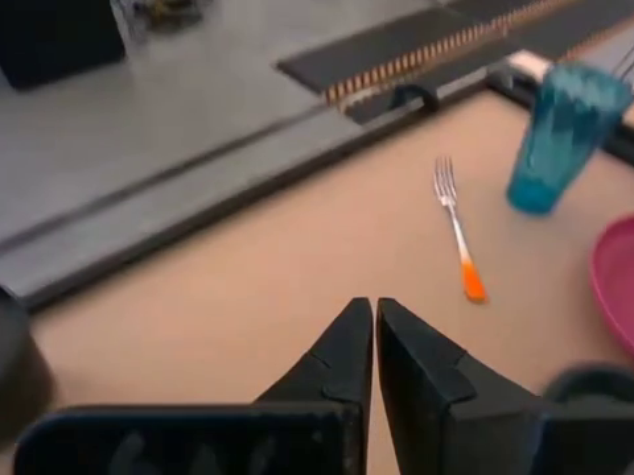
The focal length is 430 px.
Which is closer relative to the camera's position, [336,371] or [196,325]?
[336,371]

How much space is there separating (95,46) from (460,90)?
268.0cm

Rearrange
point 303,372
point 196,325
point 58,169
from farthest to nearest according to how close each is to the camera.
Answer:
point 58,169, point 196,325, point 303,372

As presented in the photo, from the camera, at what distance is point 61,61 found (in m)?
2.57

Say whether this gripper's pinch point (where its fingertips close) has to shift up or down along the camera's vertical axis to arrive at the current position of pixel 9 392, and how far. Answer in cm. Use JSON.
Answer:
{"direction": "down", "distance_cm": 8.9}

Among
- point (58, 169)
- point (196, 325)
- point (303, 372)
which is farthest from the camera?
point (58, 169)

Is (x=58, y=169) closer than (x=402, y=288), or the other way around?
(x=402, y=288)

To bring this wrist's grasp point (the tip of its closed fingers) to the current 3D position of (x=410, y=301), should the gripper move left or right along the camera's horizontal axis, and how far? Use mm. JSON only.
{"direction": "right", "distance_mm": 81}

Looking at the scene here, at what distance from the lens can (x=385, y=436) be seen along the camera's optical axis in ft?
1.14

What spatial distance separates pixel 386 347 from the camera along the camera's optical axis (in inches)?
3.39

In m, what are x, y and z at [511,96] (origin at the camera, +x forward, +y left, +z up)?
(0.699, -0.325, 0.234)

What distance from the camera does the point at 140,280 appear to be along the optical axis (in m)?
0.45

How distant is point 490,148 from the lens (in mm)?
607

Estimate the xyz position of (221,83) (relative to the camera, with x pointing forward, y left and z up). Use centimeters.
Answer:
(262.6, 57.8, 93.2)

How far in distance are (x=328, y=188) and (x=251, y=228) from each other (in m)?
0.11

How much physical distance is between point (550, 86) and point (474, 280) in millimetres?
225

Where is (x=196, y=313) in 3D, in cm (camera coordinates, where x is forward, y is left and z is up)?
(42.6, 11.9, -7.5)

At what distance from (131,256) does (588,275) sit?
1.639ft

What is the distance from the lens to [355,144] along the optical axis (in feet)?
1.95

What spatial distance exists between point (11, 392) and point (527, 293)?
46.2 cm

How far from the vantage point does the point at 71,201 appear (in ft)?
6.41

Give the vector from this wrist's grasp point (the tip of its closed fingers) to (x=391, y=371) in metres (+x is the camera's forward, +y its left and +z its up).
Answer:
(-0.025, 0.000, -0.006)

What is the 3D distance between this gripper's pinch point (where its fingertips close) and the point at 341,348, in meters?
0.04

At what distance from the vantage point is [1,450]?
1.110 ft

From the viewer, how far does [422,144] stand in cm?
61.1

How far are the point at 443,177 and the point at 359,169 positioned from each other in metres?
0.11

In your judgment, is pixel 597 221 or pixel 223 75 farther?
pixel 223 75
